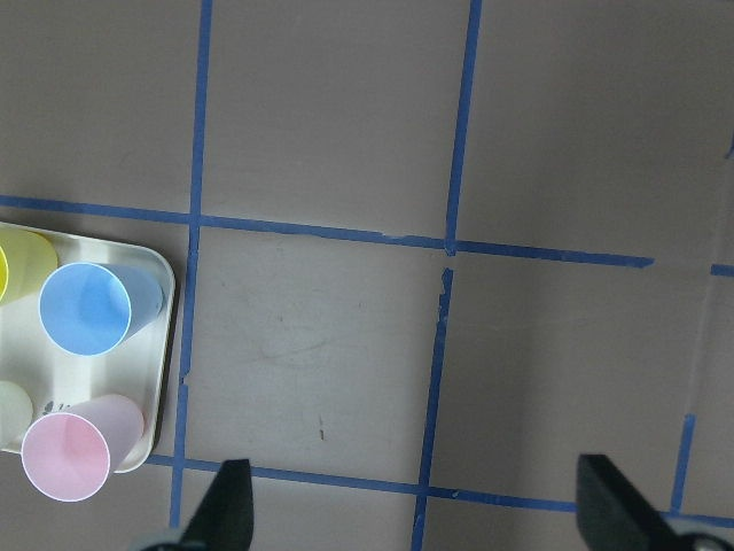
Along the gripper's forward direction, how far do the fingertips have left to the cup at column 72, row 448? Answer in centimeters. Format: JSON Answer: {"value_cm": 30.3}
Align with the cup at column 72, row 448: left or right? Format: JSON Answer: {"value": "left"}
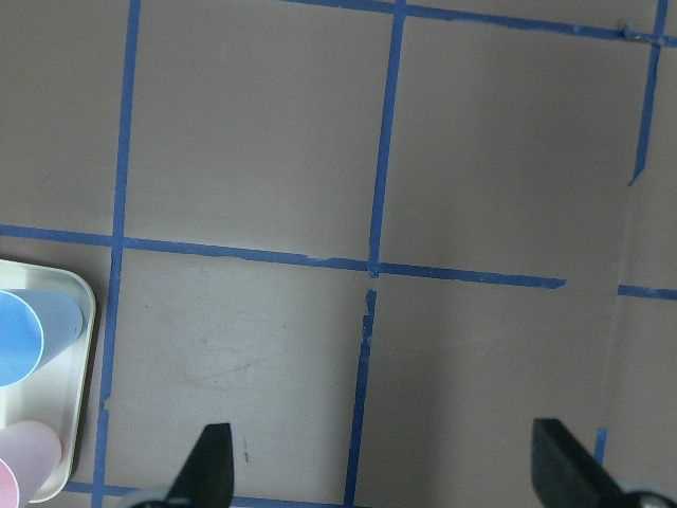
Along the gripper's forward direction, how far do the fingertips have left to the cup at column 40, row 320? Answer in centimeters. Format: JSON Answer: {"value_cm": 21.3}
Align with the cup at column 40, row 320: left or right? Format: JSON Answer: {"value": "left"}
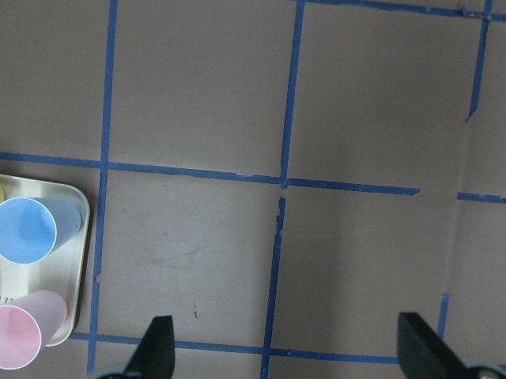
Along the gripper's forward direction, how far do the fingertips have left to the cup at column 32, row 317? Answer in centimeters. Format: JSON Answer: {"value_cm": 24.2}
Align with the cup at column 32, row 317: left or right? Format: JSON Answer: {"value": "left"}
